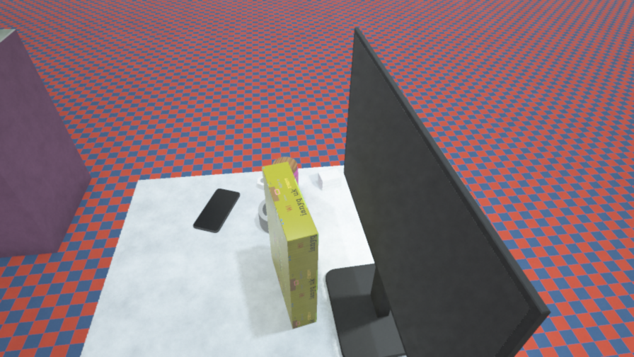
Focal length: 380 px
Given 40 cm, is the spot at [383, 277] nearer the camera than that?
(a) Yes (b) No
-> (b)
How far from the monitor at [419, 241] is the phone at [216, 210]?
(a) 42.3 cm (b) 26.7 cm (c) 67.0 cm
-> (c)
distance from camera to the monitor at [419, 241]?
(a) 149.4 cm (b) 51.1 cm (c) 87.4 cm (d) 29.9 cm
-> (b)
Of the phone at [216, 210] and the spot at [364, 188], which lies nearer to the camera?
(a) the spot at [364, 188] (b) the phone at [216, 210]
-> (a)
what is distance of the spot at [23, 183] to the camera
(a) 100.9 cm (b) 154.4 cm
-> (b)
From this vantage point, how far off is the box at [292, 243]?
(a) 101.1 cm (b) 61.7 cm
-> (b)
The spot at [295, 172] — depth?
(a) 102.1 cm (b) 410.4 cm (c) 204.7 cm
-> (a)
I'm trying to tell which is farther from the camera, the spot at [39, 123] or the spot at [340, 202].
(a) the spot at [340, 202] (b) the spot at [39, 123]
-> (b)
